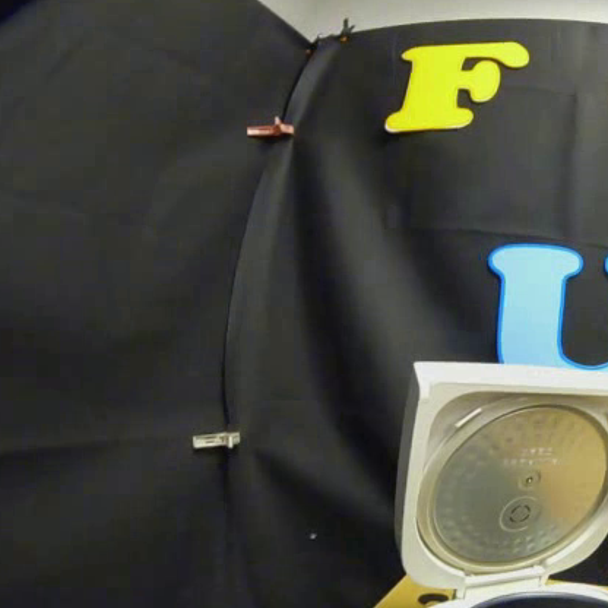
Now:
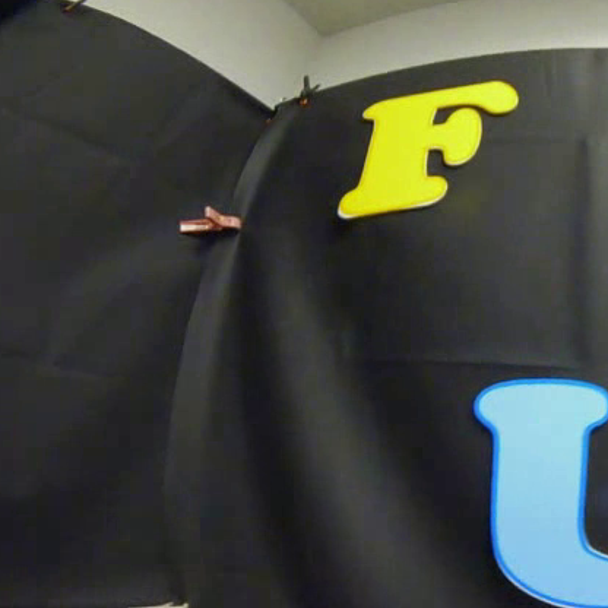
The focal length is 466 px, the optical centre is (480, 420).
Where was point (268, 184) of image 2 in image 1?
[317, 102]
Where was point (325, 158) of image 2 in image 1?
[369, 86]
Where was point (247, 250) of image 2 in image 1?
[301, 150]
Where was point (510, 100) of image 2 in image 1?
[523, 58]
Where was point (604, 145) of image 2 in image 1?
[589, 98]
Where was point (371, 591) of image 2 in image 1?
[404, 399]
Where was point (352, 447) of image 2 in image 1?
[396, 291]
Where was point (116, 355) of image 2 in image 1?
[198, 226]
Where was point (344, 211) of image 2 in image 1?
[390, 126]
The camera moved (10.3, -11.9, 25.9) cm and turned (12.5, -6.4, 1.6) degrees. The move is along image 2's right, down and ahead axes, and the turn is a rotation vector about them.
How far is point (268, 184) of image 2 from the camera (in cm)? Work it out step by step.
Same point in image 1: (317, 102)
Lens distortion: too large to triangulate
Depth ≈ 69.0 cm
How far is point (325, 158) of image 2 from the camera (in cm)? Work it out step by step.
Same point in image 1: (369, 86)
Lens distortion: too large to triangulate
Depth ≈ 66.8 cm
